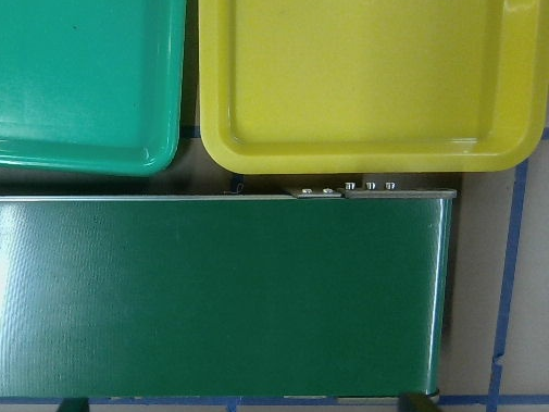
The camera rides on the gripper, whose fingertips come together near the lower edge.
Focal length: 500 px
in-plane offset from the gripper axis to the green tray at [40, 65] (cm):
left: 14, up: 16
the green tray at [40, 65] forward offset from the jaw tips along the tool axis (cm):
26
